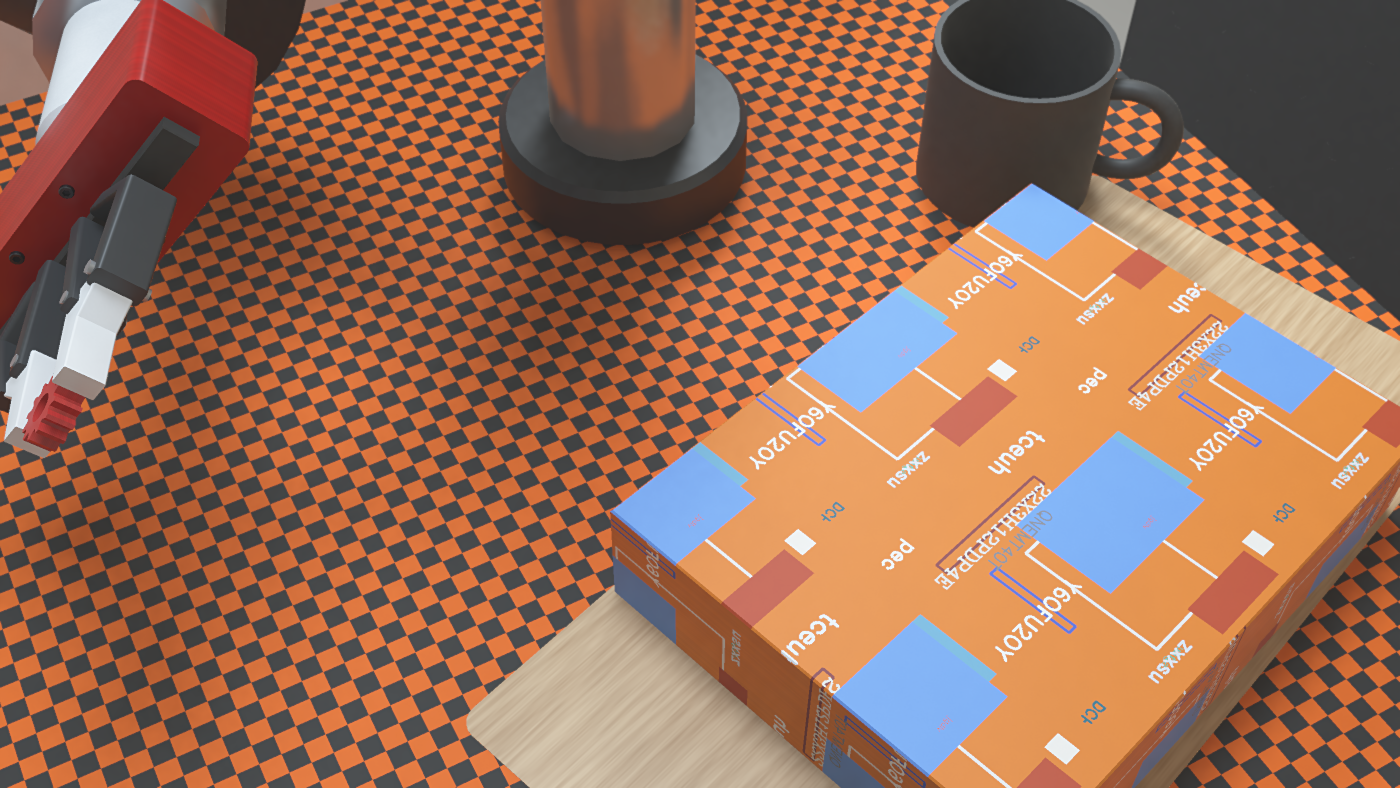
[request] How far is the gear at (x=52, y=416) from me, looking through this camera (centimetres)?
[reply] roughly 49.6 centimeters
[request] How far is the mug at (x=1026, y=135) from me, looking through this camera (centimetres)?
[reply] roughly 76.4 centimeters
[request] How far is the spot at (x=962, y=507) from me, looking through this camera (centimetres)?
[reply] roughly 63.4 centimeters
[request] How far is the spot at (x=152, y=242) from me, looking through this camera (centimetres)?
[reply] roughly 52.4 centimeters
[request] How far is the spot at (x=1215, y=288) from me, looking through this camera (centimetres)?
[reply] roughly 78.8 centimeters
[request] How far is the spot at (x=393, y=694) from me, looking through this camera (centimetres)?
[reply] roughly 64.4 centimeters
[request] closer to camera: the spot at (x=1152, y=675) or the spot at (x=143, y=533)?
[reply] the spot at (x=1152, y=675)
